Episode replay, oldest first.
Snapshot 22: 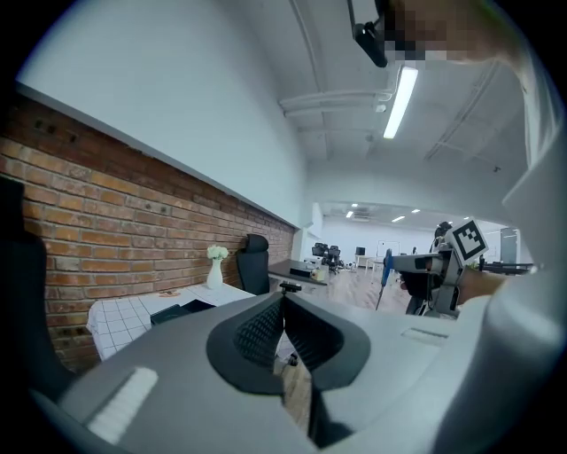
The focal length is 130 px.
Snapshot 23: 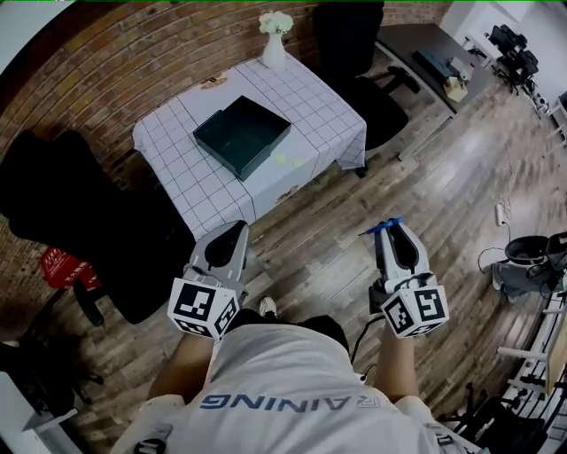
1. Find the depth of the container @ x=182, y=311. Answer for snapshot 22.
0.39 meters
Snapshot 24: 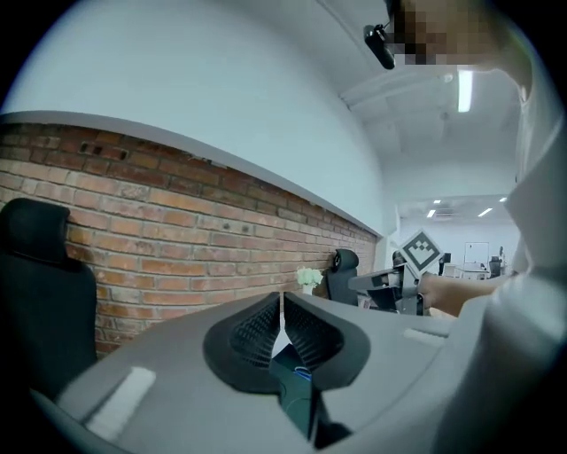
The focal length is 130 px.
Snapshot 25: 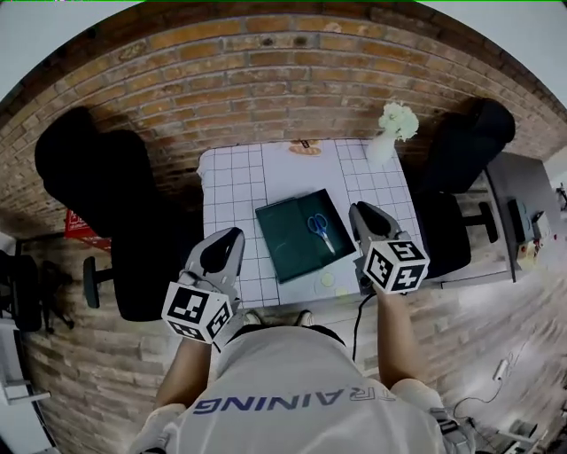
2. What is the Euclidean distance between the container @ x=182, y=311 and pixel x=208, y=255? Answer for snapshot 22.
0.40 meters
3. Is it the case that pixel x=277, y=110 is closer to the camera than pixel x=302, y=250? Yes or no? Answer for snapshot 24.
yes
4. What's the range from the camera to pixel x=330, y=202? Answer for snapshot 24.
0.76 meters
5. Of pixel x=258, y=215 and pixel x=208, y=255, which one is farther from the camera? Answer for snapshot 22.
pixel x=258, y=215
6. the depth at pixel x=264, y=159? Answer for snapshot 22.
1.17 meters
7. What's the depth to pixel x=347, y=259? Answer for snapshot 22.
5.17 meters
